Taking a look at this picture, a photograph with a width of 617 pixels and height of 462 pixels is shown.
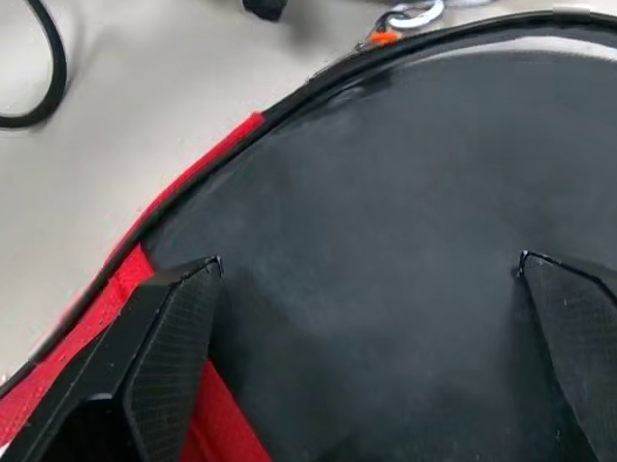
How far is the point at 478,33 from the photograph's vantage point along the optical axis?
0.131 metres

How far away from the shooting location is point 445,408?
0.304 ft

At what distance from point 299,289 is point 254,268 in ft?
0.039

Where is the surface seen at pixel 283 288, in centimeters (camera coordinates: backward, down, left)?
(-10.9, 1.3, 0.6)

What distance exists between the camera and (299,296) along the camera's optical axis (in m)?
0.108

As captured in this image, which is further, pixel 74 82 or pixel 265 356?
pixel 74 82

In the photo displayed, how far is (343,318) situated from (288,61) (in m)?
0.096

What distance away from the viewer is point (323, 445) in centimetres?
8.9

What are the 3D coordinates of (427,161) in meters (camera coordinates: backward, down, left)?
(-0.121, -0.018, -0.032)

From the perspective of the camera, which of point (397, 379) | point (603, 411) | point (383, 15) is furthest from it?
point (383, 15)

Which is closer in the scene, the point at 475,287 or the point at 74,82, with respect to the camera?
the point at 475,287

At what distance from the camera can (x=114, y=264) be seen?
11.2 centimetres

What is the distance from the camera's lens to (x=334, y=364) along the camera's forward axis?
0.099 metres

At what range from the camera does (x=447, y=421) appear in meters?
0.091

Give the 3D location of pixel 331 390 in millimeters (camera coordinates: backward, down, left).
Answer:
(-96, 33, -5)

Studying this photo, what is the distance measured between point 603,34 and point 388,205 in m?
0.087

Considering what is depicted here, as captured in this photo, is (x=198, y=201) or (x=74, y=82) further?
(x=74, y=82)

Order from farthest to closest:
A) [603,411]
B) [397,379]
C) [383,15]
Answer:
1. [383,15]
2. [397,379]
3. [603,411]

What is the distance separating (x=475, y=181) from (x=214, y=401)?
8.1 centimetres

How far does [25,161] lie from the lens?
0.494 ft

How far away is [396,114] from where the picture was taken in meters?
0.128

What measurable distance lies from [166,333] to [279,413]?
0.033 metres

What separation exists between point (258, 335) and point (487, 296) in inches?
2.06
